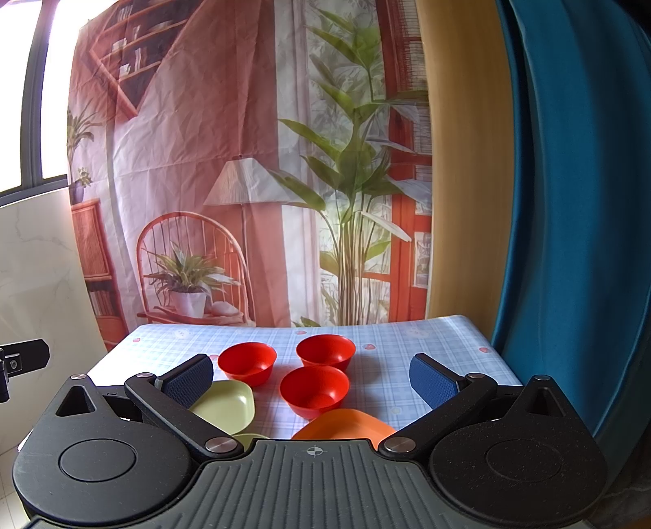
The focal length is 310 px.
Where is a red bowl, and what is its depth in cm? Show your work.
Pixel: (313, 390)
Edges: (287, 402), (345, 375)
Apparent size = sqrt((345 - 287)^2 + (402 - 375)^2) = 64 px
Actual size: about 11.2 cm
Depth = focal length * actual size / apparent size = 310 * 11.2 / 64 = 54.2 cm
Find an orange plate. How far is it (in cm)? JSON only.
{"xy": [342, 423], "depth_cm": 45.2}
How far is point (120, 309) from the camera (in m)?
1.01
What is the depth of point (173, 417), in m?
0.07
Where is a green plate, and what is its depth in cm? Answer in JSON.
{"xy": [227, 406], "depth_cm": 51.0}
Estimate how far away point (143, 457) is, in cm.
4.8
